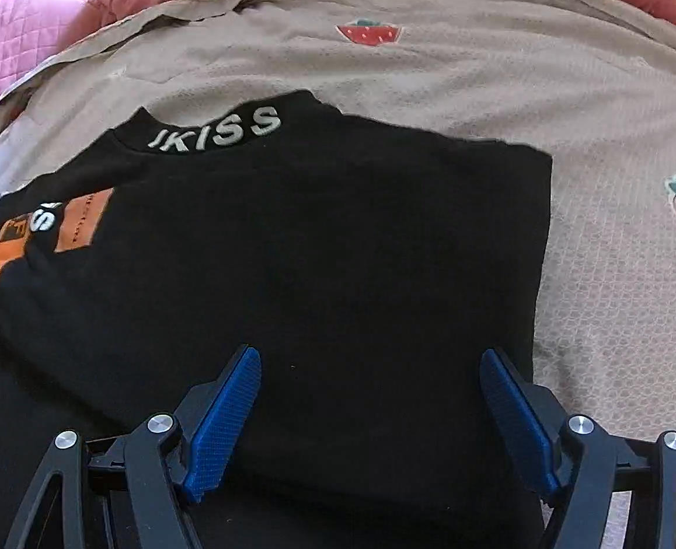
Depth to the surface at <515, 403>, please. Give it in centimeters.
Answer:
around 8 centimeters
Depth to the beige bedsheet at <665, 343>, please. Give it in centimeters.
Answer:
around 10 centimeters
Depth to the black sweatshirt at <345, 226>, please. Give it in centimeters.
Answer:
around 15 centimeters
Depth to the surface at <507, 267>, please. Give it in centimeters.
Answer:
around 13 centimeters
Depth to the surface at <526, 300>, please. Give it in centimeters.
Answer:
around 12 centimeters
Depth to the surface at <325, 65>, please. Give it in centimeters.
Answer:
around 23 centimeters
